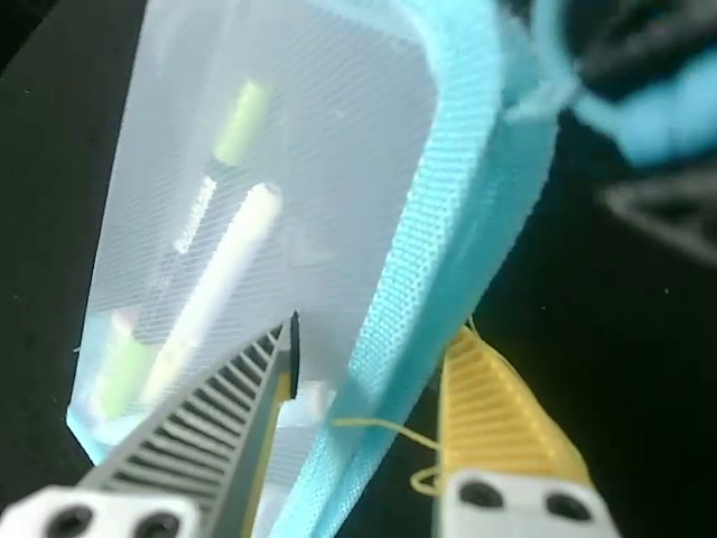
Q: depth from camera for pixel (533, 504)
A: 2.3 inches
Q: If you measured straight from pixel (533, 504) to pixel (279, 279) with a ruler, what would you get?
A: 4.4 inches
Q: Range to pixel (336, 211)?
A: 5.8 inches
Q: I need the actual distance from pixel (478, 421) to pixel (508, 516), not the on-screen one.
A: 0.8 inches
Q: Checking: how far is pixel (208, 414) from my camera right now?
A: 2.9 inches
Q: Between pixel (478, 421) and pixel (268, 305), how much farther out is the latter?
A: 3.4 inches
Q: What's the camera depth reading for pixel (279, 279)?
A: 6.3 inches
Q: Depth reading at pixel (508, 516)?
A: 2.2 inches
